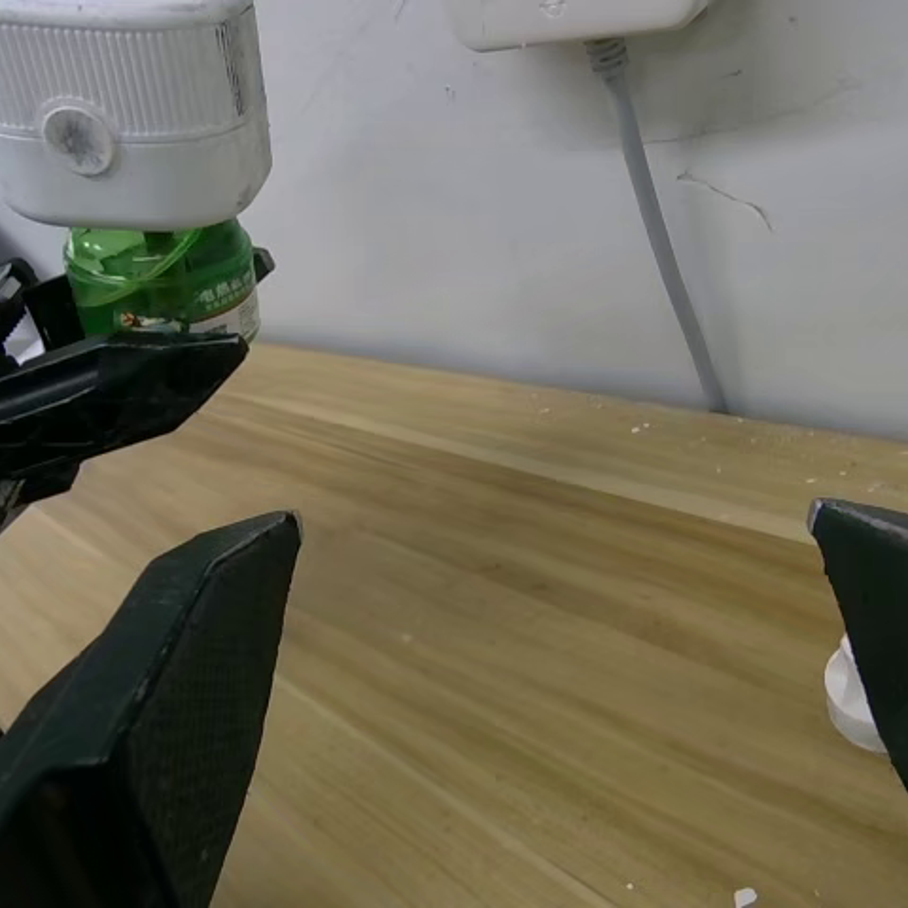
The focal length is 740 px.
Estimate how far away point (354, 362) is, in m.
0.498
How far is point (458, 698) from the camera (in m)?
0.282
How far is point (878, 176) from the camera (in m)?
0.212
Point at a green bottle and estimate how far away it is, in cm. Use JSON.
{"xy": [186, 279], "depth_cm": 17.2}
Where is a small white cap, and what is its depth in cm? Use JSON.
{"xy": [850, 723], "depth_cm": 21.1}
